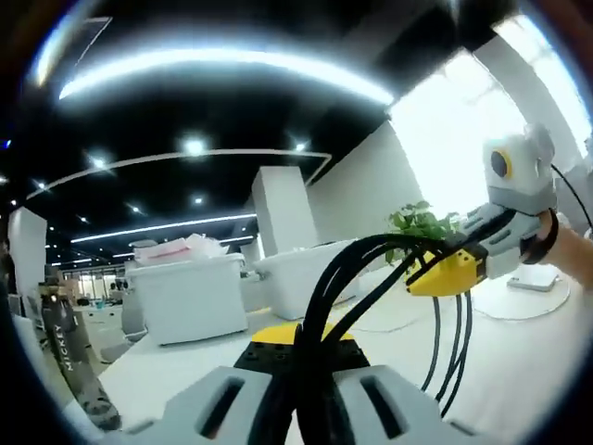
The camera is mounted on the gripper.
Judging by eye, the spot at (187, 146) is 2.40 m from the camera.
Judging by eye, the spot at (362, 210) is 3.29 m from the camera.
Judging by eye, the spot at (309, 71) is 1.41 m from the camera.
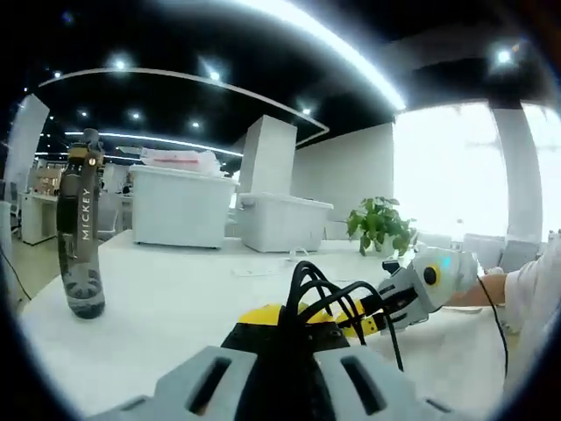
Judging by eye, the spot at (253, 137) is 3.17 m from the camera.
Judging by eye, the spot at (328, 167) is 3.65 m from the camera.
Judging by eye, the spot at (356, 162) is 3.07 m from the camera.
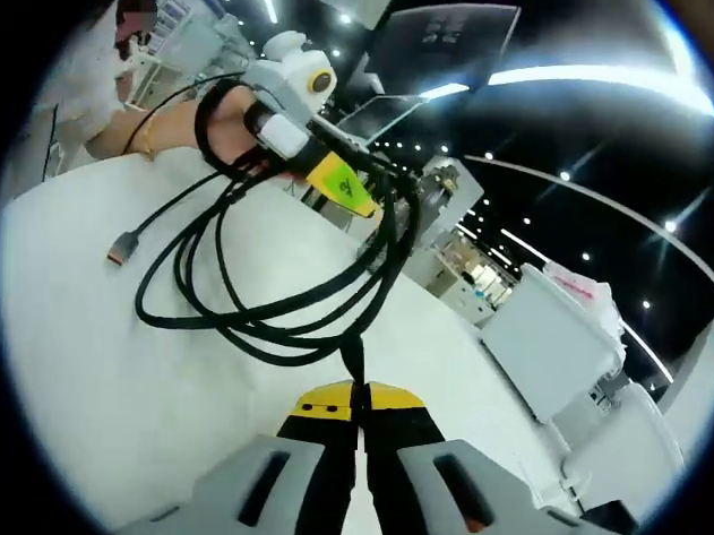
Judging by eye, the spot at (226, 103) is 0.15 m from the camera.
Judging by eye, the spot at (489, 160) is 3.52 m from the camera.
Judging by eye, the spot at (248, 337) is 0.14 m from the camera.
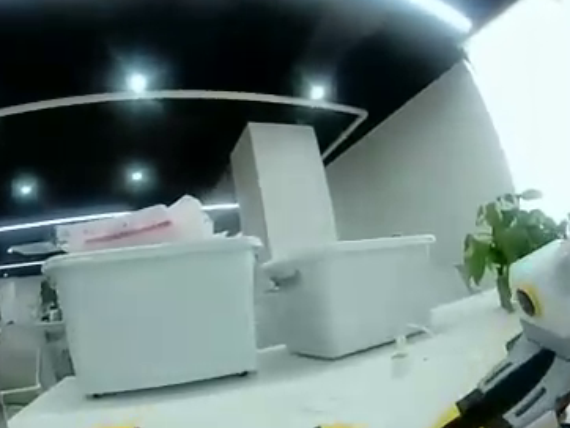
Judging by eye, the spot at (370, 301) is 0.70 m from the camera.
Judging by eye, the spot at (458, 131) is 2.70 m from the camera.
Judging by eye, the spot at (262, 357) is 0.79 m from the camera.
